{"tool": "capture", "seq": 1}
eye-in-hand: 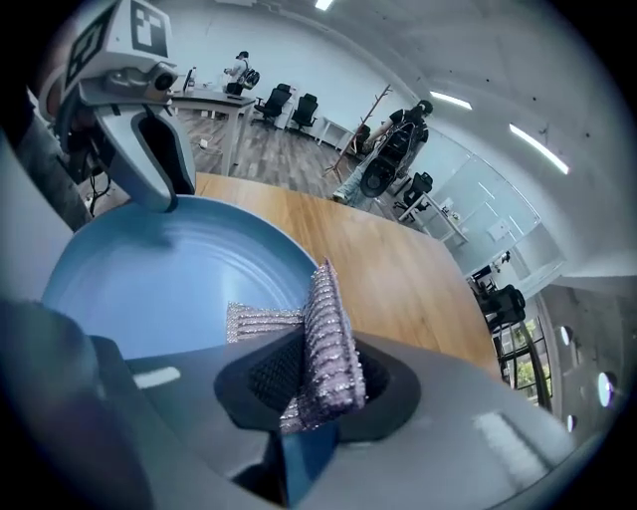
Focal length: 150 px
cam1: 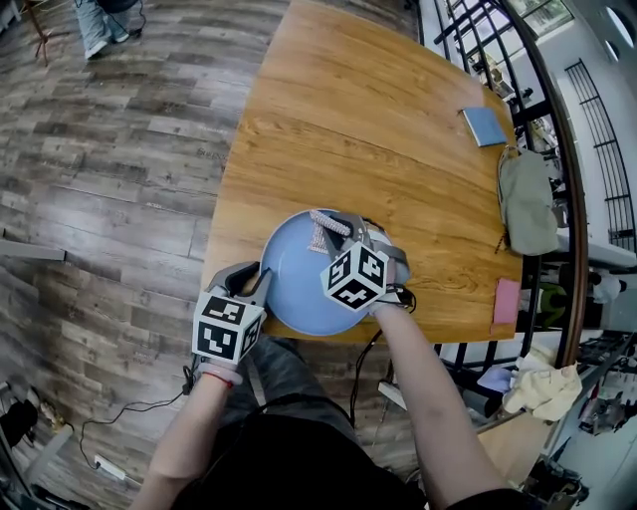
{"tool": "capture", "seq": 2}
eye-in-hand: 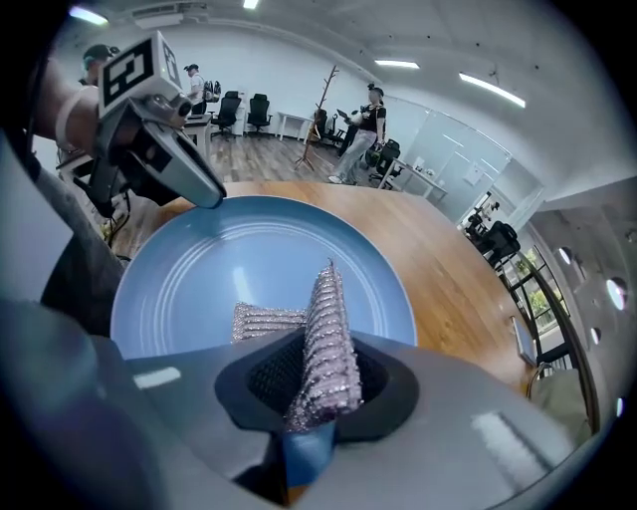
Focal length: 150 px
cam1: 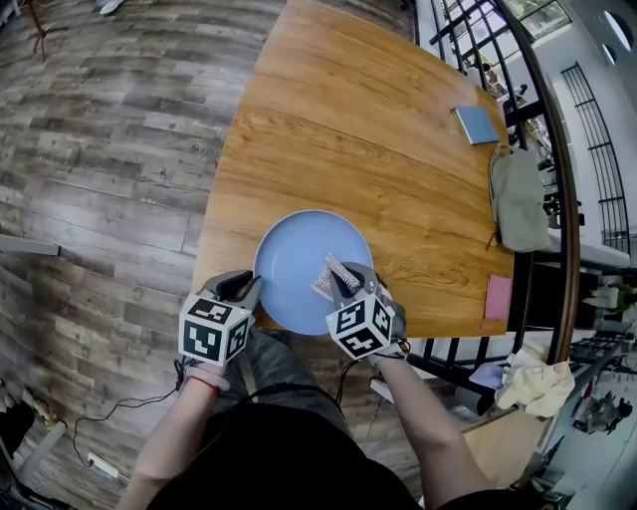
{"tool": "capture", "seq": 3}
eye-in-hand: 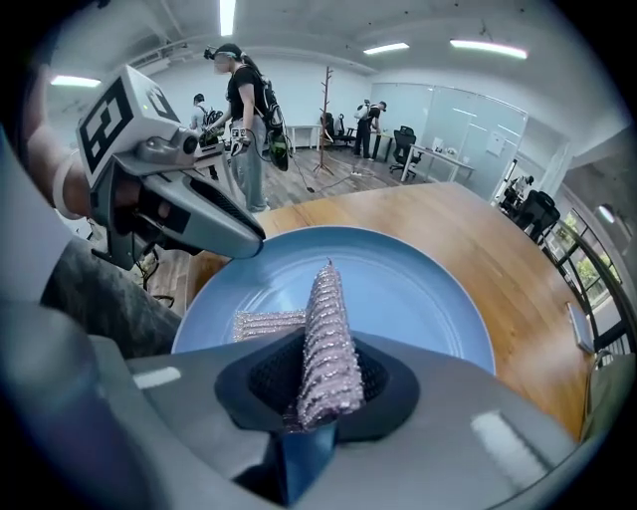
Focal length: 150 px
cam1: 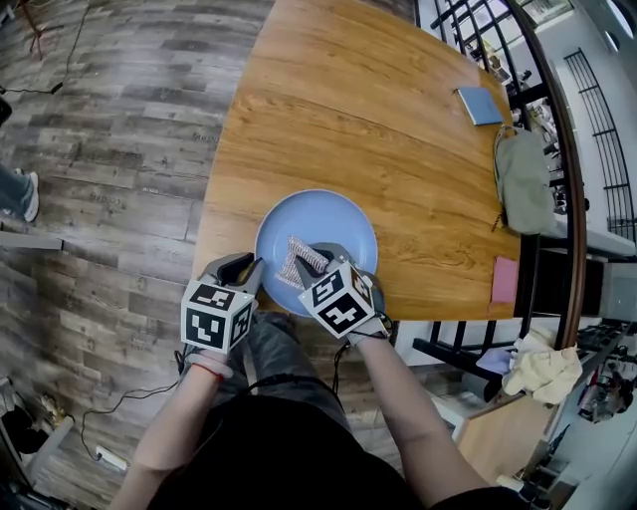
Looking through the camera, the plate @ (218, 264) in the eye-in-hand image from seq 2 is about 13 cm away.
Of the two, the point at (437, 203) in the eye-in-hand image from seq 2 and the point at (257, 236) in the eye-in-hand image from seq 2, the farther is the point at (437, 203) in the eye-in-hand image from seq 2.
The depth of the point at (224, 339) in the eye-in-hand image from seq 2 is 10 cm.
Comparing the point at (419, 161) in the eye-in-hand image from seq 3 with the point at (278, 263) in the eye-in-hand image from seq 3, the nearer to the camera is the point at (278, 263) in the eye-in-hand image from seq 3.
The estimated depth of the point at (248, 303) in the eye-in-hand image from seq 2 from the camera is 12 cm.
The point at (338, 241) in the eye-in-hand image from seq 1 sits 22 cm from the camera.
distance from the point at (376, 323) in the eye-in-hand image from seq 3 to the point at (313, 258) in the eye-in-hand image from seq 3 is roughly 9 cm
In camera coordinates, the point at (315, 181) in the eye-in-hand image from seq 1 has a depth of 203 cm.
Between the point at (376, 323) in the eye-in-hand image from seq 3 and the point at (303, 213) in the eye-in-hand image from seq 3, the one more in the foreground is the point at (376, 323) in the eye-in-hand image from seq 3.
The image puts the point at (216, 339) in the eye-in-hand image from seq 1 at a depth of 9 cm.
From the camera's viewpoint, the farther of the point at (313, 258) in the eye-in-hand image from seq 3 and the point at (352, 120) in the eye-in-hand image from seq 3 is the point at (352, 120) in the eye-in-hand image from seq 3.
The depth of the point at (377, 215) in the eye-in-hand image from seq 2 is 31 cm.
